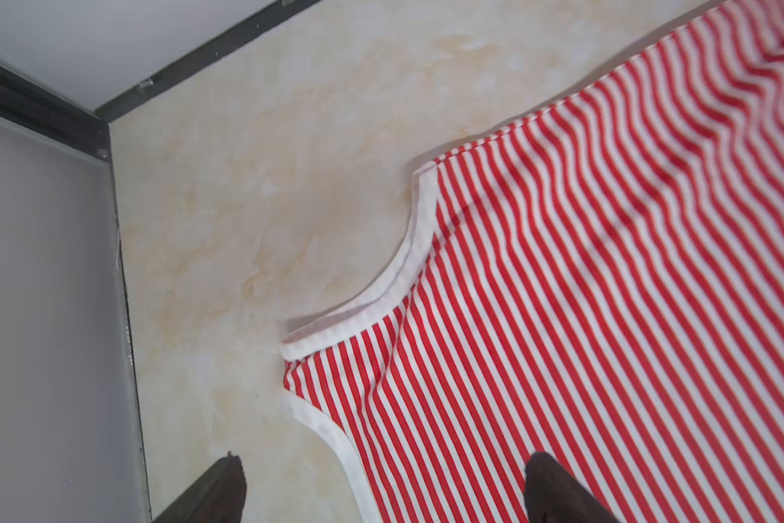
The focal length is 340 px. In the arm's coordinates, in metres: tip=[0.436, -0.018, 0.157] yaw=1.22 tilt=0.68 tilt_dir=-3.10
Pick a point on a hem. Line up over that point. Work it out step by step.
Hem: pixel (305, 413)
Where the gripper would land: (441, 401)
Offset right in the picture ≈ -0.101 m
Offset up in the picture ≈ -0.012 m
Picture right, in the arm's axes = (cos(yaw), sin(yaw)) = (cos(1.22), sin(1.22)) = (0.344, 0.939)
Picture up, in the arm's axes = (-sin(yaw), cos(yaw)) = (-0.939, 0.344)
Move = offset right · picture right + offset up · picture up = -0.101 · (0.344, 0.939) + (-0.012) · (-0.939, 0.344) = (-0.023, -0.099) m
New position = tip + move = (0.436, -0.018) + (-0.023, -0.099) = (0.413, -0.117) m
Length of the move = √((-0.023)² + (-0.099)²) = 0.102 m
Lined up already (within 0.02 m)? 0.102 ≥ 0.02, so no
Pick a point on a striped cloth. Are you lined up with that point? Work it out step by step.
Striped cloth: pixel (623, 319)
Where the gripper would land: (441, 401)
Offset right in the picture ≈ 0.108 m
Offset up in the picture ≈ 0.048 m
Picture right, in the arm's axes = (cos(yaw), sin(yaw)) = (cos(1.22), sin(1.22)) = (0.344, 0.939)
Picture up, in the arm's axes = (-sin(yaw), cos(yaw)) = (-0.939, 0.344)
Move = offset right · picture right + offset up · picture up = 0.108 · (0.344, 0.939) + 0.048 · (-0.939, 0.344) = (-0.008, 0.118) m
New position = tip + move = (0.436, -0.018) + (-0.008, 0.118) = (0.428, 0.100) m
Length of the move = √((-0.008)² + 0.118²) = 0.118 m
Lined up (within 0.02 m)? 0.118 ≥ 0.02, so no
